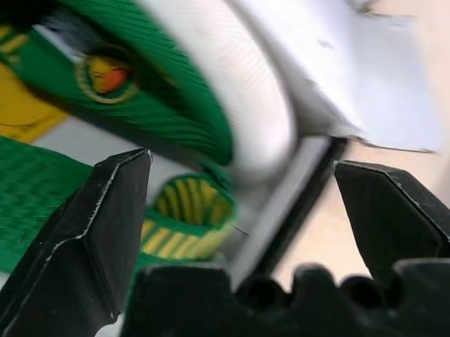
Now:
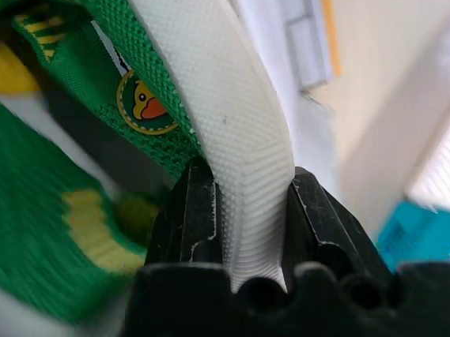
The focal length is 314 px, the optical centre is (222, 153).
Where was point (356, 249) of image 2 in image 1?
on the gripper
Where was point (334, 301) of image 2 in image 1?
on the gripper
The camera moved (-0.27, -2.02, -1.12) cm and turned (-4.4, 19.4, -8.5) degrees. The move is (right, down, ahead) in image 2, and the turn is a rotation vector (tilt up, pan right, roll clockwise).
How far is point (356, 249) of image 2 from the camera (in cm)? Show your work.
Same point in image 1: it moves with the camera, so can't triangulate
Depth ~ 6.3 cm
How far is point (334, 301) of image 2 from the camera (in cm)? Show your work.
Same point in image 1: it moves with the camera, so can't triangulate
Depth ~ 5.3 cm
